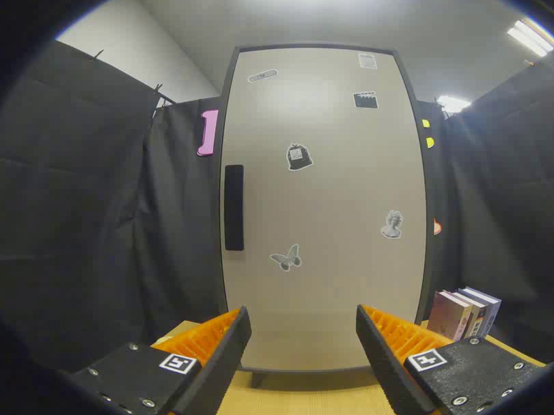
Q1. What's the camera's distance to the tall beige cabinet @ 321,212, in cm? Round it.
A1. Maybe 32 cm.

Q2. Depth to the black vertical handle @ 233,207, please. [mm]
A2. About 335 mm.

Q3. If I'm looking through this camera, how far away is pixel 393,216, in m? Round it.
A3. Its depth is about 0.31 m.

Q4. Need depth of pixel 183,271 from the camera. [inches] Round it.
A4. The camera is 40 in from pixel 183,271.

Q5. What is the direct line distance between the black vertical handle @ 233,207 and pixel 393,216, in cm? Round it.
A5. It comes to 25 cm.

